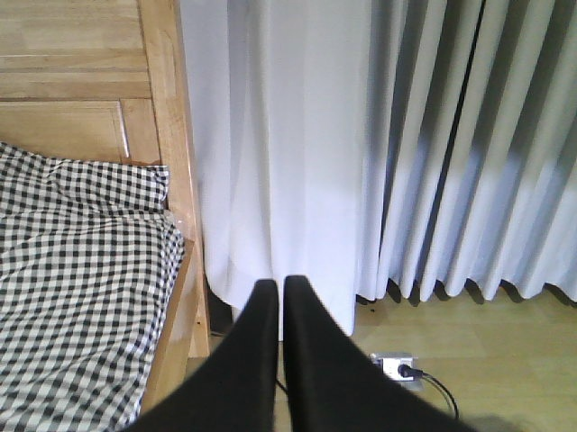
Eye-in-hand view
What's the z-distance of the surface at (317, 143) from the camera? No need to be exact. About 106 centimeters.
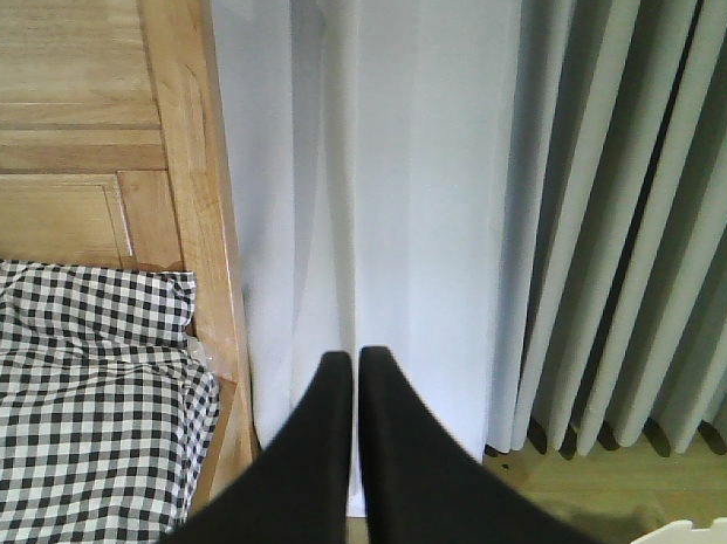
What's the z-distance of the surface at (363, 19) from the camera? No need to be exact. About 71 centimeters.
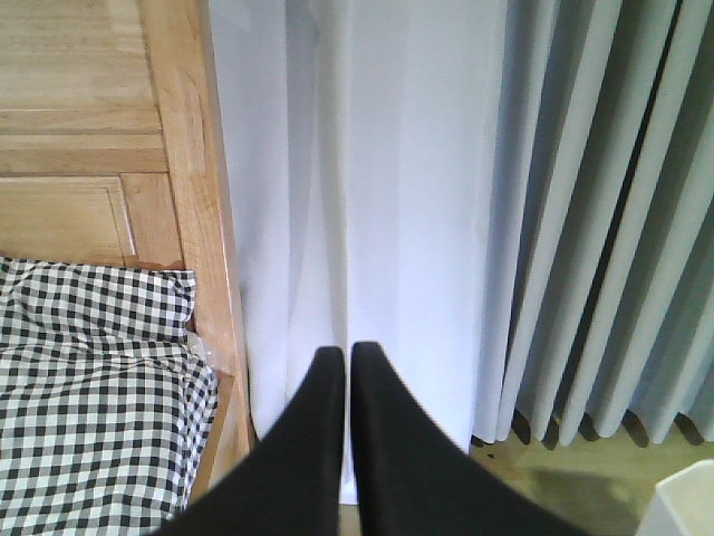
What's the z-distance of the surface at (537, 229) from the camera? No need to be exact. About 100 centimeters.
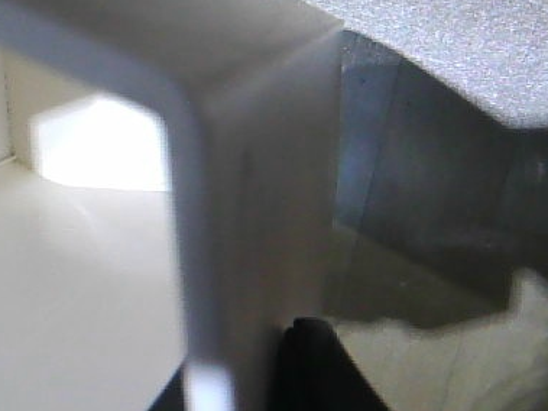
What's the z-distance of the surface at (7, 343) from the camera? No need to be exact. About 32 centimeters.
